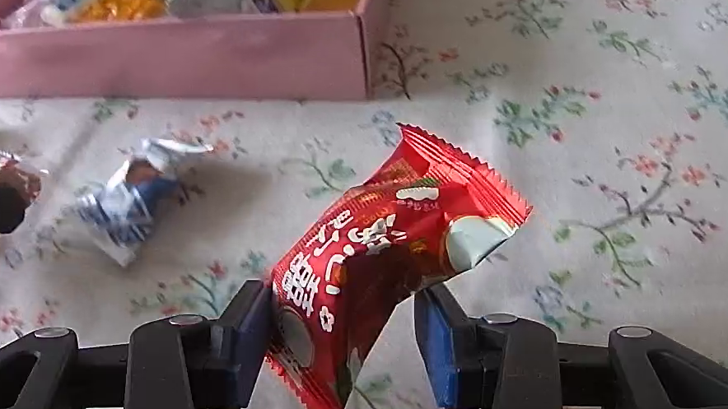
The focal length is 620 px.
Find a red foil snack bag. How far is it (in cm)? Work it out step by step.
Pixel: (436, 210)
Endpoints: (276, 371), (475, 159)
Apparent size = √((475 − 276)² + (371 − 159)²) = 291 px
Actual size ≈ 6.3 cm
Depth = focal length × actual size ÷ apparent size = 620 × 6.3 ÷ 291 = 13.4 cm
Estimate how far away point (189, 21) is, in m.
0.266
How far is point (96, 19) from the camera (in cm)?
30.5
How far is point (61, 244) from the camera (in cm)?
23.5
